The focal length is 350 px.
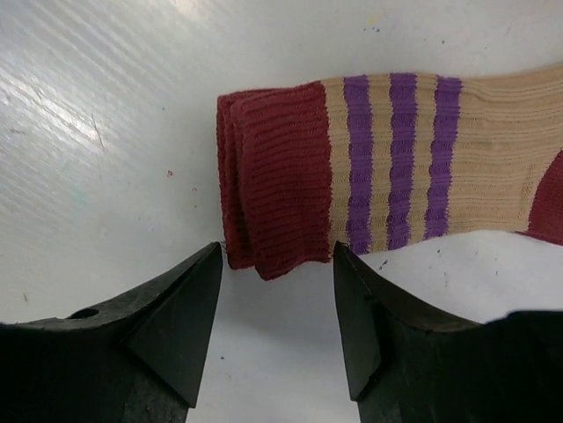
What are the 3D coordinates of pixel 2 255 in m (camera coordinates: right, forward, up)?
(-0.116, 0.139, -0.018)

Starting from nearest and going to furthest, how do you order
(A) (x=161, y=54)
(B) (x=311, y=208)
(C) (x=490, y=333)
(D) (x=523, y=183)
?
(C) (x=490, y=333) < (A) (x=161, y=54) < (B) (x=311, y=208) < (D) (x=523, y=183)

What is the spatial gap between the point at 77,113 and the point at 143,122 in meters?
0.023

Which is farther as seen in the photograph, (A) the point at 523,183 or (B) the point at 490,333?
(A) the point at 523,183

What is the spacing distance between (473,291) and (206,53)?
19.5 centimetres

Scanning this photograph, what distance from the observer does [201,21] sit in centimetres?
12.8

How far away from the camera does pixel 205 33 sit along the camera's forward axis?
129 mm

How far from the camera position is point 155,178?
14.2 centimetres

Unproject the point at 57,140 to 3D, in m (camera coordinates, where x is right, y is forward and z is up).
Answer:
(-0.088, 0.130, 0.026)

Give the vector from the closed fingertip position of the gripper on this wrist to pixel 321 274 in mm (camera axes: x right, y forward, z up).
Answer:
(22, 28, -15)

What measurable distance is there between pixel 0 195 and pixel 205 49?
0.316 ft

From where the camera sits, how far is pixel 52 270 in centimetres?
14.5

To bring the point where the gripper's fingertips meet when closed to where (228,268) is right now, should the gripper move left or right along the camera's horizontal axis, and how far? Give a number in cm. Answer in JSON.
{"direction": "left", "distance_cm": 2.3}

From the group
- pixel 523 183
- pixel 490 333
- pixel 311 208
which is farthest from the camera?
pixel 523 183

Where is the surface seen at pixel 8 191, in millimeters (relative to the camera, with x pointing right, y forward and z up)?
(-108, 132, 7)

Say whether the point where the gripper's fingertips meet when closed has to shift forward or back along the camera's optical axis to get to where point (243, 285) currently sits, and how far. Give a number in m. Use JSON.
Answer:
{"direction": "forward", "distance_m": 0.020}

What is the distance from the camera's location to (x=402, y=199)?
160 mm

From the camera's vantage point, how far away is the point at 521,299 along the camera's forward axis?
0.219 meters

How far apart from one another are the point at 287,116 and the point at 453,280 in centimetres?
14.1

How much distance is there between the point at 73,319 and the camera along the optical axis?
70mm

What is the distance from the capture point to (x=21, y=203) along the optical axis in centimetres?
13.4

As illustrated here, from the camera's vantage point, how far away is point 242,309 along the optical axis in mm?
174

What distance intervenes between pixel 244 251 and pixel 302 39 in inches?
3.54

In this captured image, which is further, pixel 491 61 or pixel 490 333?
pixel 491 61

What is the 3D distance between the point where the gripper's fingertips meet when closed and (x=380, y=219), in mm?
51

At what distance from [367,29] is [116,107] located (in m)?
0.105
